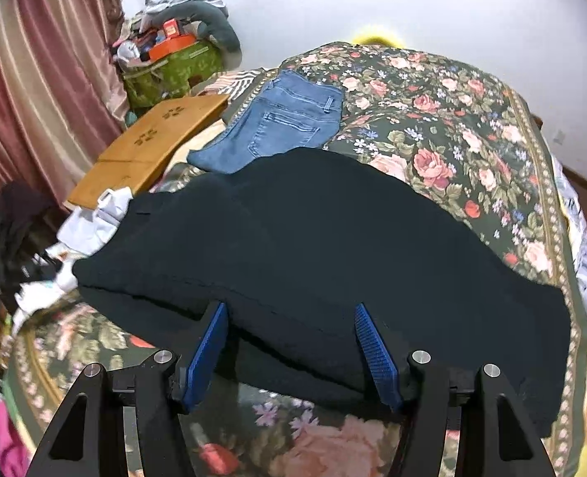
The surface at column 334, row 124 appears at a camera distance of 492 millimeters.
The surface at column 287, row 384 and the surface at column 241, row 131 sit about 481 millimeters from each other.
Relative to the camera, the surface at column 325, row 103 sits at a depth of 509 millimeters.
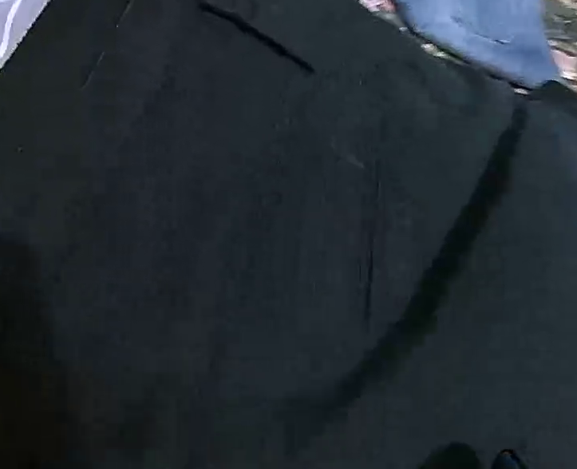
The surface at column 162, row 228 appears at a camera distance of 116 millimeters.
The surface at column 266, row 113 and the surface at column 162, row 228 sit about 50 millimeters from each other.
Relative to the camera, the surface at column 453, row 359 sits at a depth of 125 millimeters.
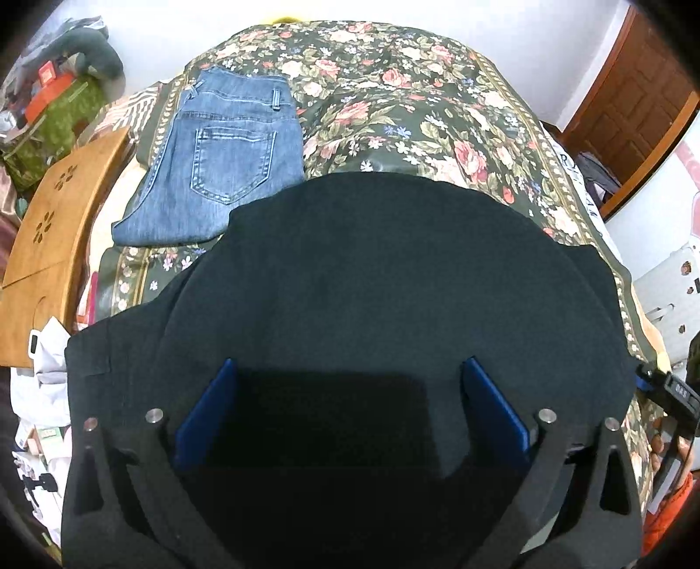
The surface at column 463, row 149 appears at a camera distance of 250 millimeters.
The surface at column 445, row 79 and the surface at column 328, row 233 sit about 488 millimeters from each other.
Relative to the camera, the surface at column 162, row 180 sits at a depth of 264 millimeters.
